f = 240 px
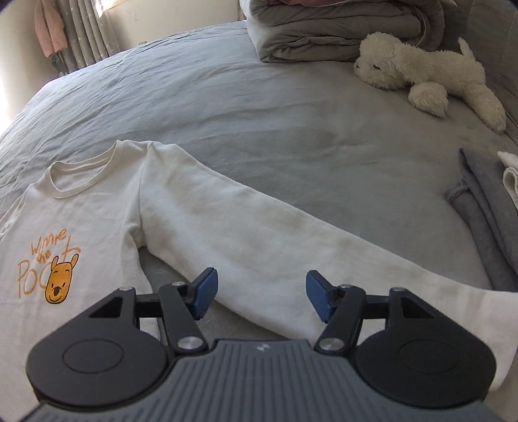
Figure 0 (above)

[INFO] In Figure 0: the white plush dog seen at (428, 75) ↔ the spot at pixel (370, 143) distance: 22.2 centimetres
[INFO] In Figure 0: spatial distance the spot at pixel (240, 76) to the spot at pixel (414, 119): 32.6 centimetres
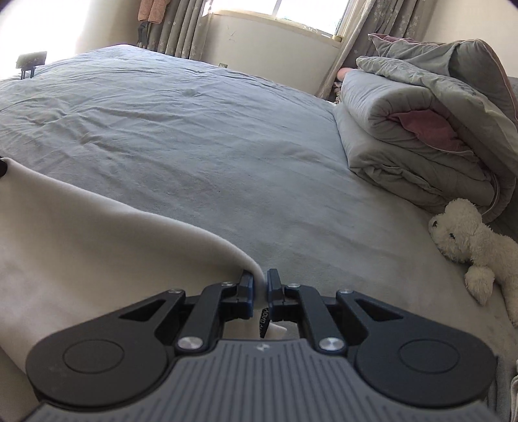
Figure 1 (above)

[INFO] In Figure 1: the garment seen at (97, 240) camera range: 14.8 centimetres
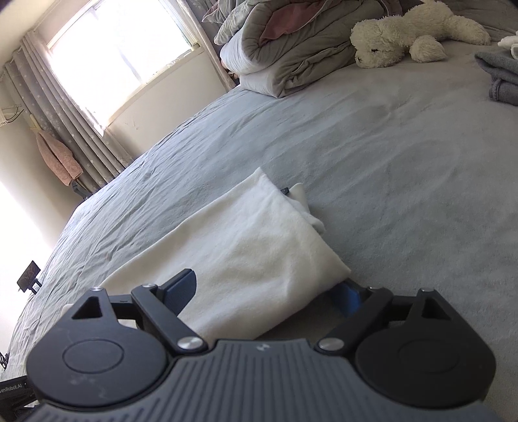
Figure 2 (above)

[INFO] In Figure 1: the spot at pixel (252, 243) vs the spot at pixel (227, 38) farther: The spot at pixel (227, 38)
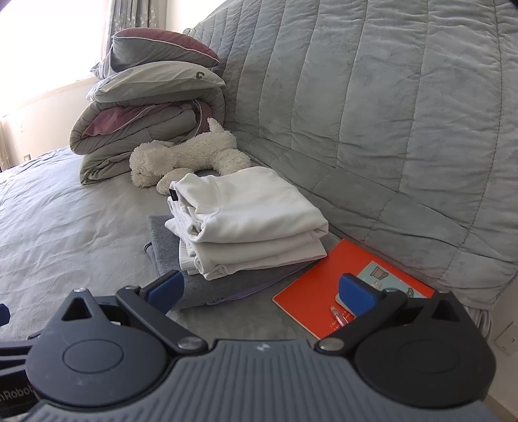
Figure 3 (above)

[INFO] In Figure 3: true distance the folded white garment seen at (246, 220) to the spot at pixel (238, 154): 33.6 centimetres
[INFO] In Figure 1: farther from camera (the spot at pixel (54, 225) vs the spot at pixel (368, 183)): The spot at pixel (368, 183)
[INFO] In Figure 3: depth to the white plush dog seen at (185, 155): 55.8 centimetres
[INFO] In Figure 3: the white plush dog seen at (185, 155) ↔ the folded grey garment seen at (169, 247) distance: 31.5 centimetres
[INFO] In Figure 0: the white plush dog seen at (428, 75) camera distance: 28.9 centimetres
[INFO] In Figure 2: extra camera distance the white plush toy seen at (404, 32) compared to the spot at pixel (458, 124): 12.5 centimetres
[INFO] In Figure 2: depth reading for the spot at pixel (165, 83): 197.6 centimetres
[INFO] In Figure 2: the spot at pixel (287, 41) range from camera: 46.9 centimetres
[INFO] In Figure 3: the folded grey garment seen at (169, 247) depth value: 31.3 centimetres
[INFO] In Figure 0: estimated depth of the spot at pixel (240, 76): 41.6 centimetres
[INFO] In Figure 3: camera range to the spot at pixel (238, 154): 56.4 centimetres
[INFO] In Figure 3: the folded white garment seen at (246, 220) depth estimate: 26.7 centimetres
